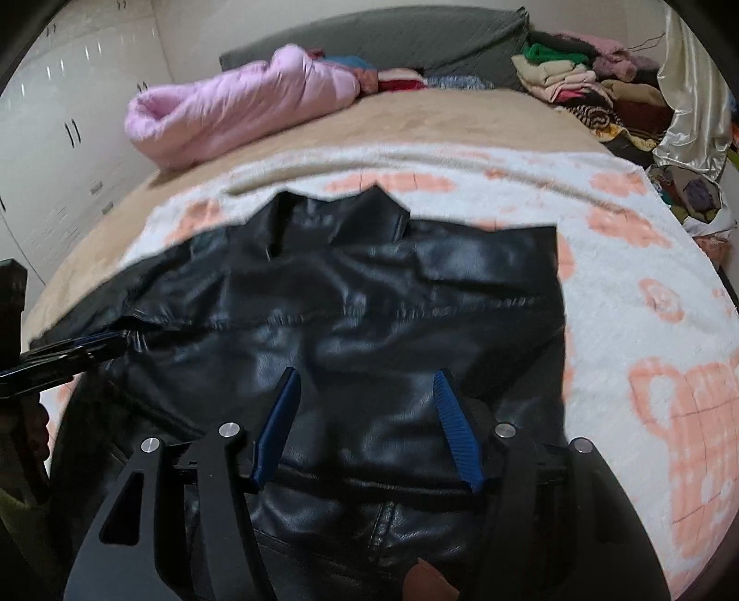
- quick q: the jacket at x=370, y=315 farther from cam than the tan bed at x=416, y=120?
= no
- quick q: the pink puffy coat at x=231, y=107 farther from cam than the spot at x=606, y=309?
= yes
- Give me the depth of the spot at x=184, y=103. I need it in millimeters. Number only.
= 610
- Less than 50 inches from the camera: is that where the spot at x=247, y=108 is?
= yes
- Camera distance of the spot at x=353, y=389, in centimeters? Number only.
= 14.4
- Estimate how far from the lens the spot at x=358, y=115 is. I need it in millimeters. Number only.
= 778
